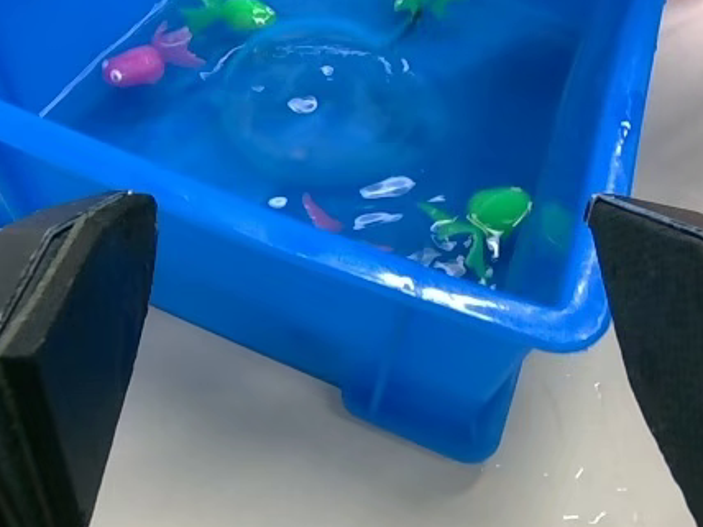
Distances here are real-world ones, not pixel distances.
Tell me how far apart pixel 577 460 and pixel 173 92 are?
0.19 metres

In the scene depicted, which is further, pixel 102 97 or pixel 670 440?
pixel 102 97

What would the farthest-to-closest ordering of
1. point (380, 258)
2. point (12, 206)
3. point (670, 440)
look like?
1. point (12, 206)
2. point (380, 258)
3. point (670, 440)

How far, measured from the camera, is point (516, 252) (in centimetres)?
21.3

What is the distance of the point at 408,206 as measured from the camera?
0.22 metres

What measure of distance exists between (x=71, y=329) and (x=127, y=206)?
0.075 feet

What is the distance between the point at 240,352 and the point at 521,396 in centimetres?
9.1

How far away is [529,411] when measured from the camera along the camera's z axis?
206 millimetres

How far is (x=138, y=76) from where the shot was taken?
238 millimetres

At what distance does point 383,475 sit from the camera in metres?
0.19

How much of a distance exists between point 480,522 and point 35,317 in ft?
0.52

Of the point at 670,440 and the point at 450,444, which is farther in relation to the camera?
the point at 450,444

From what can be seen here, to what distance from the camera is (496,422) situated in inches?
7.50

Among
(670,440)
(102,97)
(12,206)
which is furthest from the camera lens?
(102,97)

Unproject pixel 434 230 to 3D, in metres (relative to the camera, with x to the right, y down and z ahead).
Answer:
(0.028, -0.011, 0.219)

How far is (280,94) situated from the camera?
0.25 metres

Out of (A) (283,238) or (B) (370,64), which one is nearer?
(A) (283,238)

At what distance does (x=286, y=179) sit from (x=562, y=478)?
0.430 ft

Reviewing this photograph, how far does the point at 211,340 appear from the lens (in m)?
0.21

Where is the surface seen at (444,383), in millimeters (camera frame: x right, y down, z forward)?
(25, 32, 175)

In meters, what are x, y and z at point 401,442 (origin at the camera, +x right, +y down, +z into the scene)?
(0.015, 0.054, 0.198)

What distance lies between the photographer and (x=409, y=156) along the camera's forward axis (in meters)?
0.24

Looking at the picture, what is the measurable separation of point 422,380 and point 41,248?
0.413 ft
